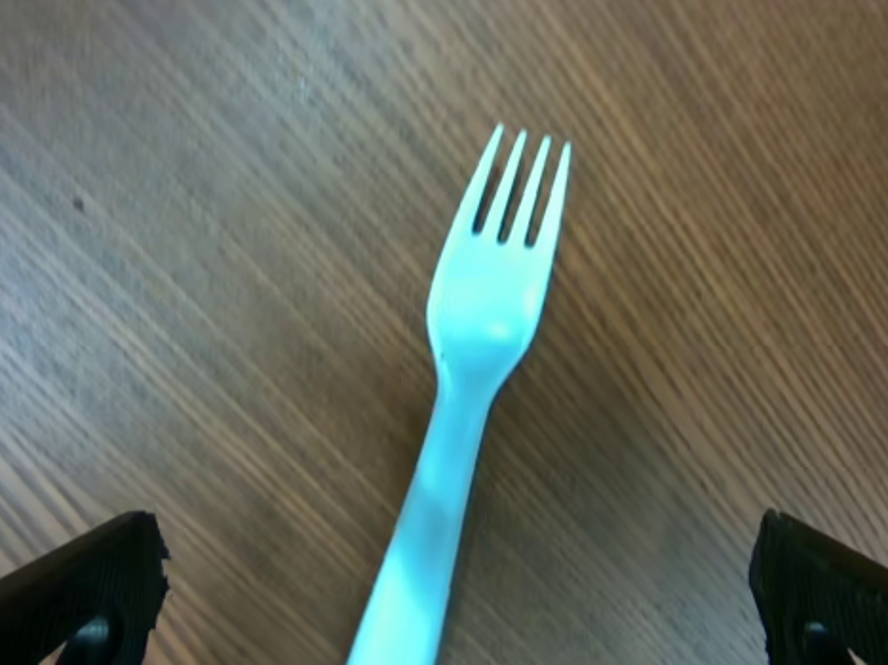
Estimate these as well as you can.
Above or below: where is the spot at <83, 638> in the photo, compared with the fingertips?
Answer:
The spot at <83, 638> appears below the fingertips in the photo.
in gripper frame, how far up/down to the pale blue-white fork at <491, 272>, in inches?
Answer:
The gripper should go 0.9 in up.
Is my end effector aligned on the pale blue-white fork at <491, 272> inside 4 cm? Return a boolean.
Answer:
True
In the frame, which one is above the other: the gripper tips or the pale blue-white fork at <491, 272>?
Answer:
The pale blue-white fork at <491, 272> appears above the gripper tips in the frame.
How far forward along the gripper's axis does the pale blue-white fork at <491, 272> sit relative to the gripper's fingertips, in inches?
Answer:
That'd be 2.3 in.
